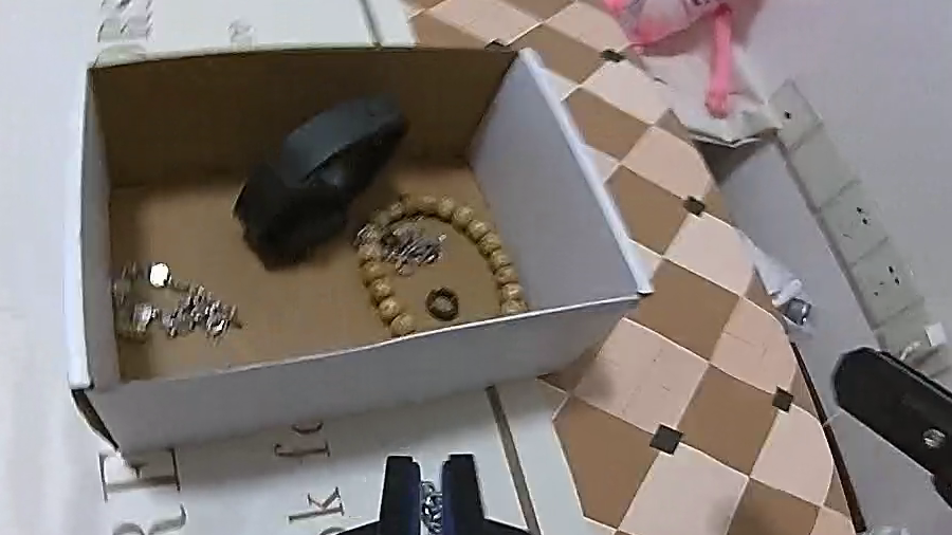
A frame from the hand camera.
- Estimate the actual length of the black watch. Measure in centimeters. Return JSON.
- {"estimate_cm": 7.9}
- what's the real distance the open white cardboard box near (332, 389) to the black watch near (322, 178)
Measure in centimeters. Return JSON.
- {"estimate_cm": 8.0}
